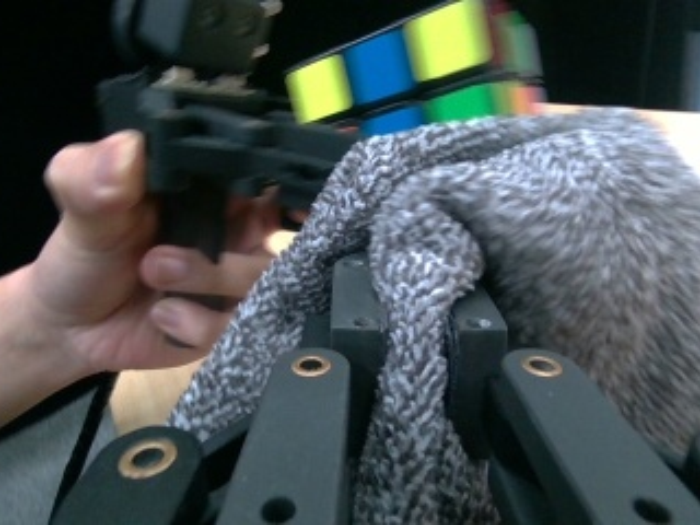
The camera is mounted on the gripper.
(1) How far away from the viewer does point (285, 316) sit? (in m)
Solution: 0.094 meters
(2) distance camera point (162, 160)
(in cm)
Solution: 12.9 centimeters
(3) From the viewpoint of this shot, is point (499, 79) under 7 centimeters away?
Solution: No
